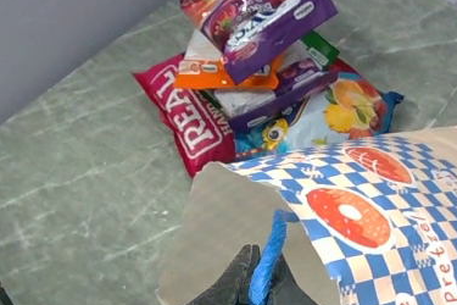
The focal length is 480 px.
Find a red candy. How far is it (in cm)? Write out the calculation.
Pixel: (202, 133)
Opposite edges: (167, 126), (208, 103)
Size in pixels = √((208 − 167)² + (126 − 103)²) = 47 px
Real size ≈ 6.0 cm
Distance from the camera = focal length × real size ÷ size in pixels = 480 × 6.0 ÷ 47 = 61.3 cm
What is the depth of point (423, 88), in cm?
62.0
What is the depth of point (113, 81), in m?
0.717
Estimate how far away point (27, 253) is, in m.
0.609
